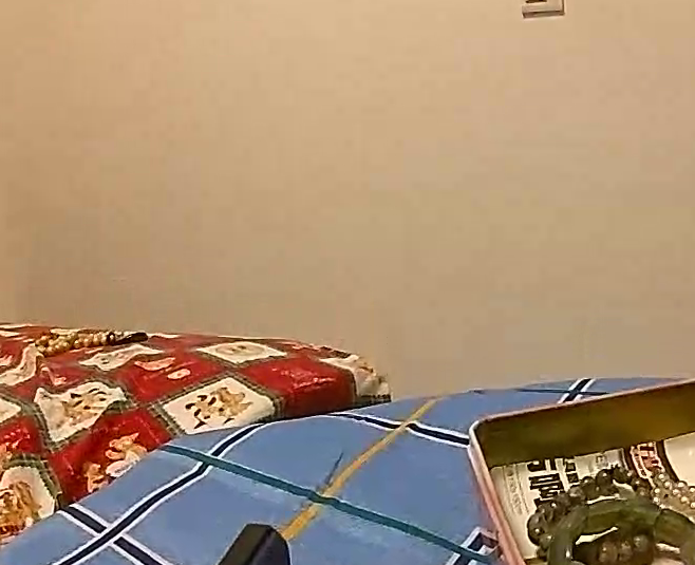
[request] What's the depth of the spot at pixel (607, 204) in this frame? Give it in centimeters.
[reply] 123.0 cm.
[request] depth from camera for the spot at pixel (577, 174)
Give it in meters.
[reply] 1.246 m.
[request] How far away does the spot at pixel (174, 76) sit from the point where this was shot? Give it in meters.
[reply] 1.636 m.
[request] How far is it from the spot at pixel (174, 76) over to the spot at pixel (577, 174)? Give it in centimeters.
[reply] 105.8 cm.
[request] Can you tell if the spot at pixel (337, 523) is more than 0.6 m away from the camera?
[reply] No.
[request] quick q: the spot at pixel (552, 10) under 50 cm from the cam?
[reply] No.
